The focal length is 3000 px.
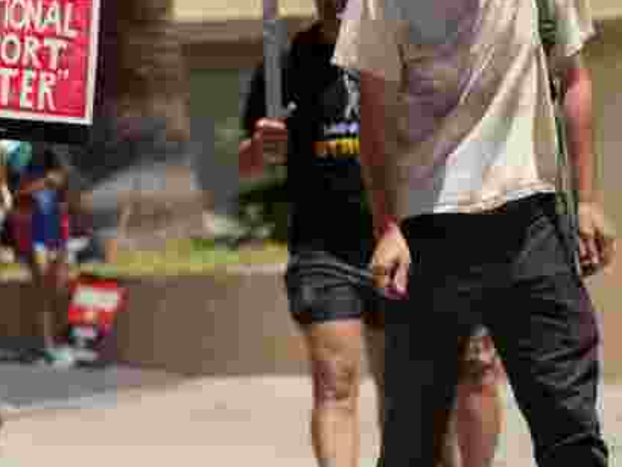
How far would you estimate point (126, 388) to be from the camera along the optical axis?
62.3ft

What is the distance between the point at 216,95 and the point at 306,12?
2734 mm

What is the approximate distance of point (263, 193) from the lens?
23.3m

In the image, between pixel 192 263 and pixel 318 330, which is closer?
pixel 318 330

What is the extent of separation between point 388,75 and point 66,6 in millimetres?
1344

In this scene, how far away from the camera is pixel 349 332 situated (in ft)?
30.3

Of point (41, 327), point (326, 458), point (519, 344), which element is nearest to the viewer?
point (519, 344)

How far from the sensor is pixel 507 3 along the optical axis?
7405 millimetres

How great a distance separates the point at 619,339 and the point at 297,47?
11519 millimetres

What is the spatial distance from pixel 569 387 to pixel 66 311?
14.0 m

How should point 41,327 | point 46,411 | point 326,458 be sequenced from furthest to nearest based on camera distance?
point 41,327 > point 46,411 > point 326,458

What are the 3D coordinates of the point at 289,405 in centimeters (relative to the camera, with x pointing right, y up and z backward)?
(-13, -102, -1784)

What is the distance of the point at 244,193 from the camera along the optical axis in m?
23.3

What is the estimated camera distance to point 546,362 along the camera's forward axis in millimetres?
7133

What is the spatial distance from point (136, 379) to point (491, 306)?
1248cm

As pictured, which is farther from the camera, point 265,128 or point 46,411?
point 46,411

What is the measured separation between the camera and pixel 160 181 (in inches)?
904

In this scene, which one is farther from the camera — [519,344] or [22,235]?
[22,235]

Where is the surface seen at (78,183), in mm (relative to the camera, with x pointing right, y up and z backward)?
(-1771, 382, -22917)

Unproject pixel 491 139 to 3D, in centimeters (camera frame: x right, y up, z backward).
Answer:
(44, 23, -730)

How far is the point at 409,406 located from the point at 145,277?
13.3 m

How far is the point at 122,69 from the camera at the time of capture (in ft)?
75.3

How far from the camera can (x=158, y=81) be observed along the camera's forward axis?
2305 centimetres
